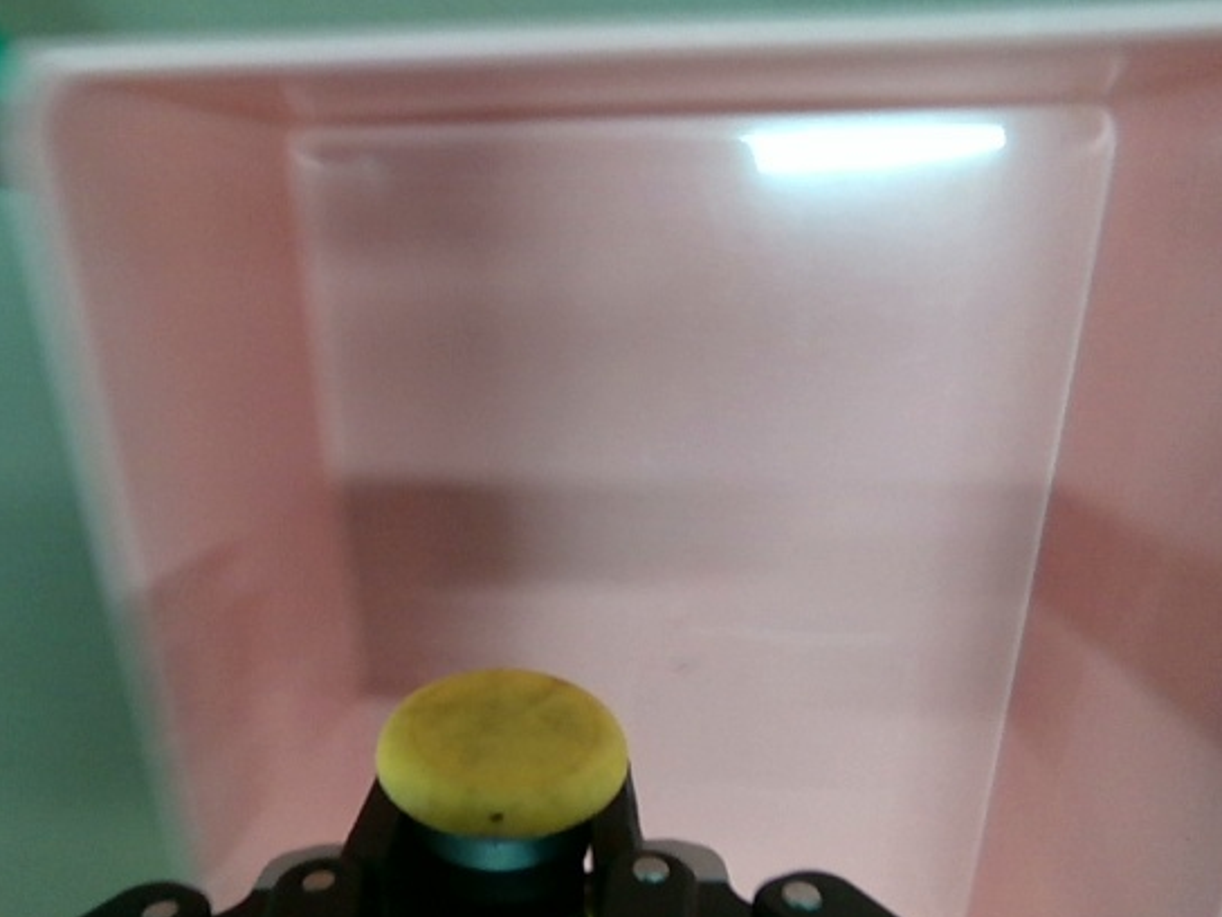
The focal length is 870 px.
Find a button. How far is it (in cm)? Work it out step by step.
Location: (502, 754)
Edges: (376, 755), (627, 755)
Apparent size = 627 - 376 = 251 px
Physical size ≈ 4.0 cm
Depth = focal length * physical size / apparent size = 870 * 4.0 / 251 = 13.9 cm
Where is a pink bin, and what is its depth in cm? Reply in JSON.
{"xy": [210, 504], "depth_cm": 21.9}
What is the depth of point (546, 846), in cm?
12.4
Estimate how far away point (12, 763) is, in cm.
33.9
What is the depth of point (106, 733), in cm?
32.8
